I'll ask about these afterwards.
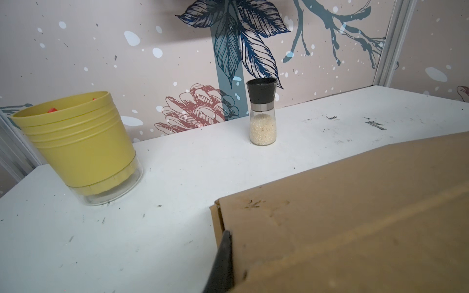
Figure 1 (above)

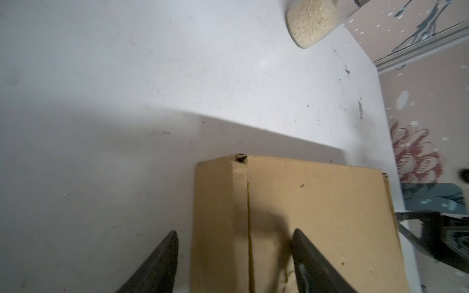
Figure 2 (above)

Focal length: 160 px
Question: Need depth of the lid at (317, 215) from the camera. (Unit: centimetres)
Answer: 12

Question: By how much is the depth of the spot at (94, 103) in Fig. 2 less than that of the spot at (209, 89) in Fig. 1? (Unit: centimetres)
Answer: 43

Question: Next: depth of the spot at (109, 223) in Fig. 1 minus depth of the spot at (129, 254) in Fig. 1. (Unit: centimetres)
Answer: 4

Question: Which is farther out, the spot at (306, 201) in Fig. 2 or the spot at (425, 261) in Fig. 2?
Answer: spot at (425, 261) in Fig. 2

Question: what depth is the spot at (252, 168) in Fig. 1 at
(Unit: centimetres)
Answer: 32

